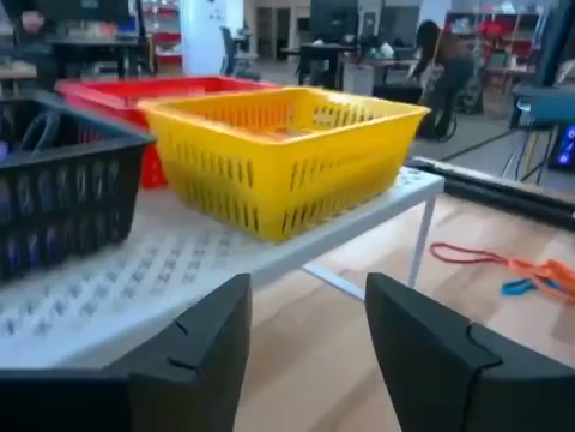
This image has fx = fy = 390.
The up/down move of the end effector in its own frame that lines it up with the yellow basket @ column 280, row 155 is 2.5 cm up.
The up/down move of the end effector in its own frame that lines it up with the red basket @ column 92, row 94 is 4.5 cm up.
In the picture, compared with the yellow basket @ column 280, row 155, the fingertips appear lower.
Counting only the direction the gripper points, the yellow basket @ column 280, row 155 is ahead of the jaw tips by 6.6 cm.
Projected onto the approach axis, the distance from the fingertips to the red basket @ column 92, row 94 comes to 20.4 cm.
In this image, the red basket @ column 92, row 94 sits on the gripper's left.
